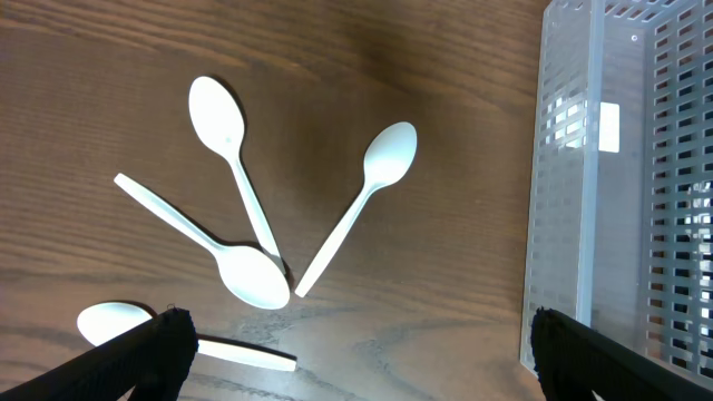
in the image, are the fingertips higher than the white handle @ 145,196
No.
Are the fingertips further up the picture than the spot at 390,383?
Yes.
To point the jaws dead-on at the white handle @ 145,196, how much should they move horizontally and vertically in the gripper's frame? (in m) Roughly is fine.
The alignment correction needed for the white handle @ 145,196 in the end effector's frame is 0.17 m to the left and 0.05 m down.
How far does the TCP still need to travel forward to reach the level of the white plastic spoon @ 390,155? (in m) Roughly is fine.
Along where the gripper points, the separation between its tips and the white plastic spoon @ 390,155 is 0.22 m.
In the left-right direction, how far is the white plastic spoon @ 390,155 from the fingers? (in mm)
The lateral move that lines the hand up with the white plastic spoon @ 390,155 is 26 mm to the right.
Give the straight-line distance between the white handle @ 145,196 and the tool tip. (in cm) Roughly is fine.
The gap between the jaw tips and the white handle @ 145,196 is about 26 cm.
